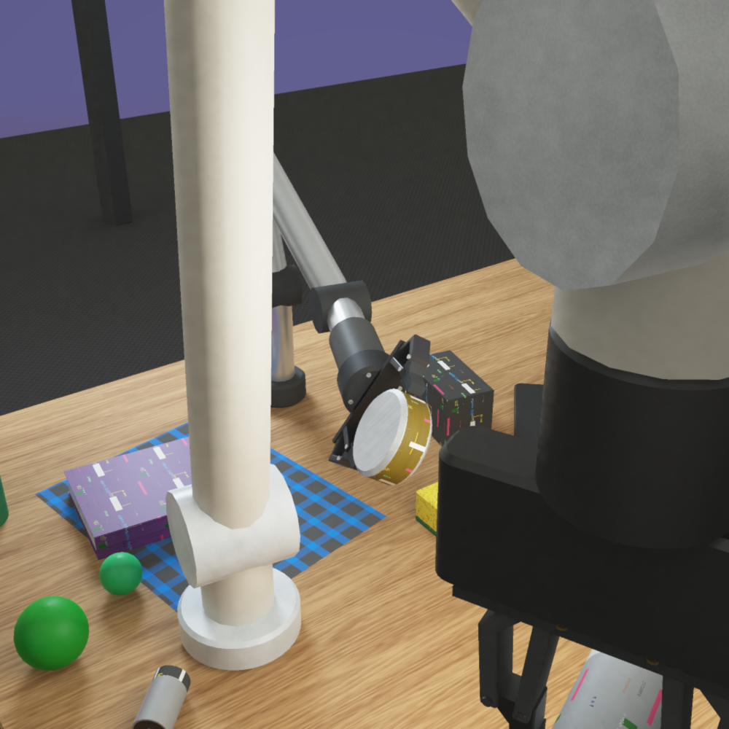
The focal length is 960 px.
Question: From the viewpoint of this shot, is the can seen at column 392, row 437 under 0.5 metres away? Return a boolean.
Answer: False

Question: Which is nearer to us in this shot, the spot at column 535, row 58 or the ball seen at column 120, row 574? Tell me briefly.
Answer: The spot at column 535, row 58 is closer to the camera.

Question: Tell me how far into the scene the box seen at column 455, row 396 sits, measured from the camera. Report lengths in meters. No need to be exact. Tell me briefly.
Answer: The box seen at column 455, row 396 sits about 1.18 metres away.

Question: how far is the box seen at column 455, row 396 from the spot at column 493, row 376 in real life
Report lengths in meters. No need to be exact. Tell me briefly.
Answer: I'd say 0.21 metres.

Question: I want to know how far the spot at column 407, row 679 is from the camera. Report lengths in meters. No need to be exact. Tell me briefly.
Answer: About 0.88 metres from the camera.

